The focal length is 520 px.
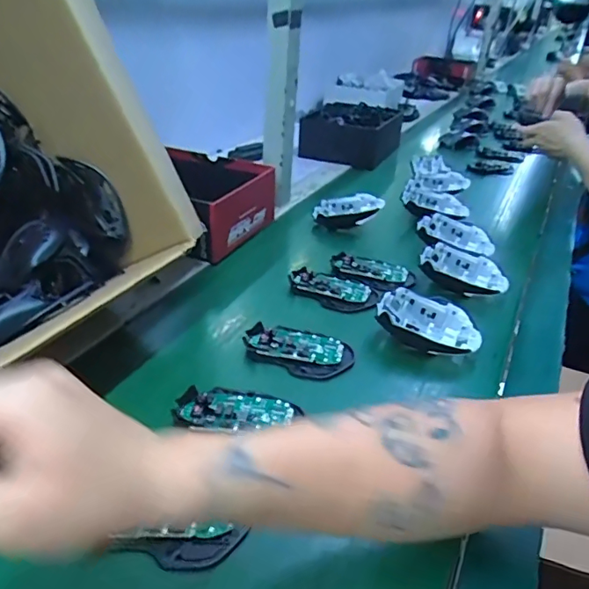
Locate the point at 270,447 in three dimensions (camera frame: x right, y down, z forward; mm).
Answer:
(-13, 82, 277)

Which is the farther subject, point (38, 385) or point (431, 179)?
point (431, 179)

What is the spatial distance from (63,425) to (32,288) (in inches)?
12.67

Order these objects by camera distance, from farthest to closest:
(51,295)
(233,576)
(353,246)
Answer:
(353,246) > (51,295) > (233,576)

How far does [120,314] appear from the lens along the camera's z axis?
0.608 meters

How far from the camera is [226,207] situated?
2.278 feet

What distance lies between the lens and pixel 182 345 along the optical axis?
60.3 centimetres

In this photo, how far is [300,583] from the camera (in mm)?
350

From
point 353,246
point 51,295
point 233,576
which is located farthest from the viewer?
point 353,246

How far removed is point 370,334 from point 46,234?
361 mm

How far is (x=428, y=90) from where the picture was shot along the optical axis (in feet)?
6.441

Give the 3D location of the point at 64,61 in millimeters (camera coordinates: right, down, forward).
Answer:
(-223, -226, 501)

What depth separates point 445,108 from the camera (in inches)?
70.90

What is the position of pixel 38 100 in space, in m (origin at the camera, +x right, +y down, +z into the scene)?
(-0.268, -0.203, 0.539)

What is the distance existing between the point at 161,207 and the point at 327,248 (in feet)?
1.077

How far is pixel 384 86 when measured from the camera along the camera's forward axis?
160.4 centimetres

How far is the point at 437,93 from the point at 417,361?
5.464 ft

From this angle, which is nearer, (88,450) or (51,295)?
(88,450)

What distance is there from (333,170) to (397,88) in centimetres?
91.8

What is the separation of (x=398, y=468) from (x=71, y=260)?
0.376 meters

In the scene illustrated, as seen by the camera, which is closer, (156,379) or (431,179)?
(156,379)

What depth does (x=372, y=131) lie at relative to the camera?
114.3cm

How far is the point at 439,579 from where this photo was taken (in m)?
0.351
